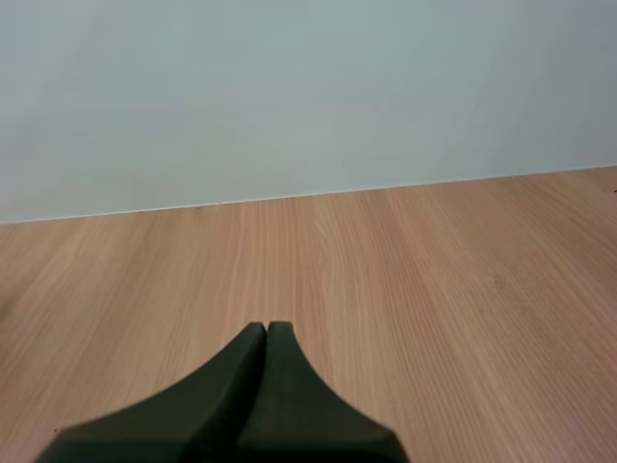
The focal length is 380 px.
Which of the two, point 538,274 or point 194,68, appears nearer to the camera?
point 538,274

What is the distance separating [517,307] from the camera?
28.1 cm

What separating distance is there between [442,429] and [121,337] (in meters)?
0.234

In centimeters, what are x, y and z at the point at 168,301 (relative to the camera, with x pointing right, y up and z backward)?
(-11.9, -5.5, -31.1)

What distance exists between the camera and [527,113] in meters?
0.395

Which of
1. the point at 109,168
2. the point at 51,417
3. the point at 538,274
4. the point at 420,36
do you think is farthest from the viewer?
the point at 109,168

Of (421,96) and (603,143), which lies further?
(603,143)

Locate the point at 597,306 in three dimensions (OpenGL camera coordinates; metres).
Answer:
(0.214, -0.053, -0.276)

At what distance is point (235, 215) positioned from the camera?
413 millimetres

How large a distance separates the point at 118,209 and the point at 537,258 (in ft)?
1.440

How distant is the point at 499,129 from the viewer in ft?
1.328

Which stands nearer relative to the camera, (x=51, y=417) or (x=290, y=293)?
(x=51, y=417)

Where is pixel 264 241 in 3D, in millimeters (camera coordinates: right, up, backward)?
(-46, -6, -371)

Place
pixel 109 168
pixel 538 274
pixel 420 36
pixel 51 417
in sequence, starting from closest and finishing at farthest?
pixel 51 417, pixel 538 274, pixel 420 36, pixel 109 168

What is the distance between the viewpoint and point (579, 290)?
289 millimetres

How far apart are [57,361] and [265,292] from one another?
0.159 metres

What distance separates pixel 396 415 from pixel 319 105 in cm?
28.6

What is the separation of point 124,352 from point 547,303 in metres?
0.318

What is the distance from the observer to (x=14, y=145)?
1.242ft

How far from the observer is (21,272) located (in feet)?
1.171

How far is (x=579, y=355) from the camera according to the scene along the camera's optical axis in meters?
0.244

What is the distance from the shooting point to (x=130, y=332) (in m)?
0.287

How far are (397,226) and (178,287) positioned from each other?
0.708 feet
